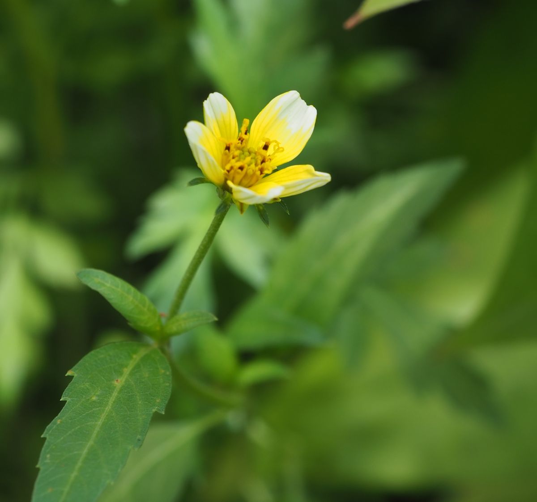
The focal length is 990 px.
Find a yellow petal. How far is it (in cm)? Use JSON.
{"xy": [284, 125], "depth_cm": 17.9}
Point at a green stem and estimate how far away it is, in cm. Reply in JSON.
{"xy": [198, 258], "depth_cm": 16.9}
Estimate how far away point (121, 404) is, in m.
0.17
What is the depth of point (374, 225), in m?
0.24
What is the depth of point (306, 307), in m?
0.25
